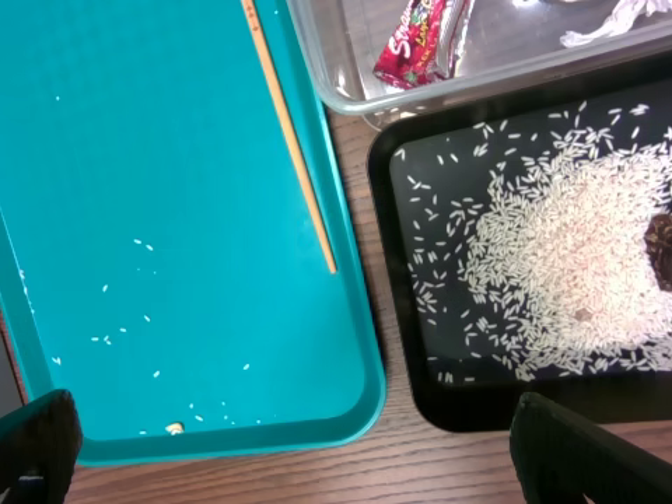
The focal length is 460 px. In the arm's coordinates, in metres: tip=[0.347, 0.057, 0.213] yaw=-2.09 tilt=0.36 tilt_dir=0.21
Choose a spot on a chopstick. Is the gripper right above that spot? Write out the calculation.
Chopstick: at (273, 83)
Spot straight below the gripper: (372, 251)
Error right in the picture ≈ -0.067 m
Error up in the picture ≈ 0.110 m
Picture right, in the arm's axes = (cos(yaw), sin(yaw)) = (cos(-2.09), sin(-2.09)) = (-0.496, -0.868)
Picture up, in the arm's axes = (-sin(yaw), cos(yaw)) = (0.868, -0.496)
Move = error right · picture right + error up · picture up = -0.067 · (-0.496, -0.868) + 0.110 · (0.868, -0.496) = (0.129, 0.004) m
Target = tip + move = (0.347, 0.057) + (0.129, 0.004) = (0.476, 0.061) m
Length of the move = √(0.129² + 0.004²) = 0.129 m
Lined up (within 0.02 m)? 0.129 ≥ 0.02, so no
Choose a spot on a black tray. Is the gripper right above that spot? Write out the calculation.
Black tray: at (619, 396)
Spot straight below the gripper: (372, 251)
Error right in the picture ≈ 0.149 m
Error up in the picture ≈ -0.079 m
Picture right, in the arm's axes = (cos(yaw), sin(yaw)) = (cos(-2.09), sin(-2.09)) = (-0.496, -0.868)
Picture up, in the arm's axes = (-sin(yaw), cos(yaw)) = (0.868, -0.496)
Move = error right · picture right + error up · picture up = 0.149 · (-0.496, -0.868) + (-0.079) · (0.868, -0.496) = (-0.142, -0.090) m
Target = tip + move = (0.347, 0.057) + (-0.142, -0.090) = (0.205, -0.033) m
Length of the move = √((-0.142)² + (-0.090)²) = 0.168 m
Lined up (within 0.02 m)? 0.168 ≥ 0.02, so no
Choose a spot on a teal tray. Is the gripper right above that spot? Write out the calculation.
Teal tray: at (102, 95)
Spot straight below the gripper: (372, 251)
Error right in the picture ≈ -0.203 m
Error up in the picture ≈ 0.109 m
Picture right, in the arm's axes = (cos(yaw), sin(yaw)) = (cos(-2.09), sin(-2.09)) = (-0.496, -0.868)
Picture up, in the arm's axes = (-sin(yaw), cos(yaw)) = (0.868, -0.496)
Move = error right · picture right + error up · picture up = -0.203 · (-0.496, -0.868) + 0.109 · (0.868, -0.496) = (0.195, 0.122) m
Target = tip + move = (0.347, 0.057) + (0.195, 0.122) = (0.542, 0.179) m
Length of the move = √(0.195² + 0.122²) = 0.230 m
Lined up (within 0.02 m)? 0.230 ≥ 0.02, so no
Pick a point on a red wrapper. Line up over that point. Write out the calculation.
Red wrapper: at (410, 67)
Spot straight below the gripper: (372, 251)
Error right in the picture ≈ 0.020 m
Error up in the picture ≈ 0.112 m
Picture right, in the arm's axes = (cos(yaw), sin(yaw)) = (cos(-2.09), sin(-2.09)) = (-0.496, -0.868)
Picture up, in the arm's axes = (-sin(yaw), cos(yaw)) = (0.868, -0.496)
Move = error right · picture right + error up · picture up = 0.020 · (-0.496, -0.868) + 0.112 · (0.868, -0.496) = (0.087, -0.073) m
Target = tip + move = (0.347, 0.057) + (0.087, -0.073) = (0.434, -0.016) m
Length of the move = √(0.087² + (-0.073)²) = 0.114 m
Lined up to begin with (within 0.02 m)? 0.114 ≥ 0.02, so no
